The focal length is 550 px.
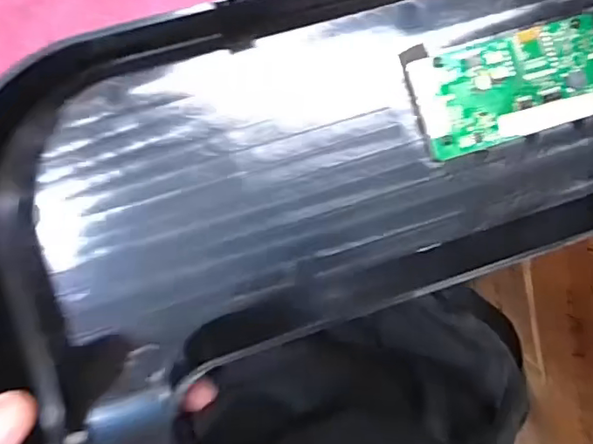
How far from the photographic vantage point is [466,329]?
438 millimetres

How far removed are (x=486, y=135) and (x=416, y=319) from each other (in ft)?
0.73

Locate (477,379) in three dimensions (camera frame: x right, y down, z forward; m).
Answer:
(0.140, 0.115, 0.437)

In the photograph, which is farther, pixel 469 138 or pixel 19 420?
pixel 469 138

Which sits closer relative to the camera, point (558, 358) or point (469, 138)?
point (469, 138)

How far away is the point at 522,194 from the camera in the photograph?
0.26 m

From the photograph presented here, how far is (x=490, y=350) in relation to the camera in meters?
0.43

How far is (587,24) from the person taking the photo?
243mm

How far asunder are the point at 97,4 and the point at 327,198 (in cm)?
13.7

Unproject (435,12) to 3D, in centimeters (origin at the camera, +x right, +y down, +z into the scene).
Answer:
(6.8, -10.2, 25.0)

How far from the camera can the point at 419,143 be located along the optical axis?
248mm

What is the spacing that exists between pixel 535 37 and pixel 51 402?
26.9cm

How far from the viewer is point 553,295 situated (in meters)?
0.73

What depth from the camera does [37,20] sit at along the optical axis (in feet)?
0.80

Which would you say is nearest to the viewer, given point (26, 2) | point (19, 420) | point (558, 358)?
point (19, 420)

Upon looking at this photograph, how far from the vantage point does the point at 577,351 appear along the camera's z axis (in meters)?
0.69

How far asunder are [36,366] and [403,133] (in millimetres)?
184

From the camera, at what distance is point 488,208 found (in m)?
0.26

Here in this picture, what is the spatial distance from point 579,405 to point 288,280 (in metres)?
0.60

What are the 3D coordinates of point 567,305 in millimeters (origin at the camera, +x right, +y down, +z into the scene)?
(342, 100, 696)

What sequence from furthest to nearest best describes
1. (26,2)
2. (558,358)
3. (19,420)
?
1. (558,358)
2. (26,2)
3. (19,420)

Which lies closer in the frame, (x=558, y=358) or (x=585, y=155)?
(x=585, y=155)

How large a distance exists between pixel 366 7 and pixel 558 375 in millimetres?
668
